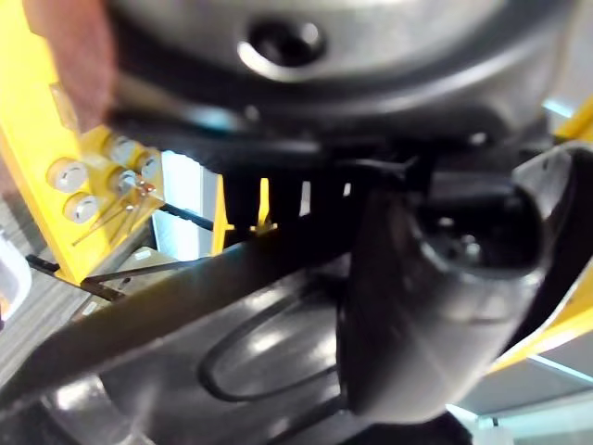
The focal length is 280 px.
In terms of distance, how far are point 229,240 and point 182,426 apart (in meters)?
0.072

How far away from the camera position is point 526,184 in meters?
0.106

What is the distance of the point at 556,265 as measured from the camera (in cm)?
13.8

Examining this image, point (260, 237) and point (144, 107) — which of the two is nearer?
point (144, 107)

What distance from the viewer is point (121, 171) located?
992 millimetres

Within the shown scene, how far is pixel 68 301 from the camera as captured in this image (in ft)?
4.259

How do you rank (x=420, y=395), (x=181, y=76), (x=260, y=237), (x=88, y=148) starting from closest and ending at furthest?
(x=181, y=76) → (x=420, y=395) → (x=260, y=237) → (x=88, y=148)

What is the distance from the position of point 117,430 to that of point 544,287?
0.196m

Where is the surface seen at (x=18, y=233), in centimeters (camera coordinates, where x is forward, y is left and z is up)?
(95.2, 100.7, 1.5)

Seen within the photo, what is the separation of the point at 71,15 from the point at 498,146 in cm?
7.5

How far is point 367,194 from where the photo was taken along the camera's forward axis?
7.1cm

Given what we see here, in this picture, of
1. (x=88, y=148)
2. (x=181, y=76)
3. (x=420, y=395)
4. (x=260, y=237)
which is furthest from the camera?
(x=88, y=148)

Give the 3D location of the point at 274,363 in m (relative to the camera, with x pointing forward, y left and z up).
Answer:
(0.099, 0.012, -0.045)

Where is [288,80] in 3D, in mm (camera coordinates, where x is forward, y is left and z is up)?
(48, 4, 27)

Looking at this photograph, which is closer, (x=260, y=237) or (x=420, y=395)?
(x=420, y=395)

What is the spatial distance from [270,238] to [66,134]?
0.956 m

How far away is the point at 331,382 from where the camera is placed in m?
0.111

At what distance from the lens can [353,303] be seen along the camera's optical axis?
0.072 m

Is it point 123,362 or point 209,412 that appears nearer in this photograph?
point 123,362

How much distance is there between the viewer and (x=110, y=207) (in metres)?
1.012

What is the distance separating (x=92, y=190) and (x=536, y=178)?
1.133m

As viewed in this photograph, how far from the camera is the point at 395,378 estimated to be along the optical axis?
70mm

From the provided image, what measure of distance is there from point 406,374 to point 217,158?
68 mm
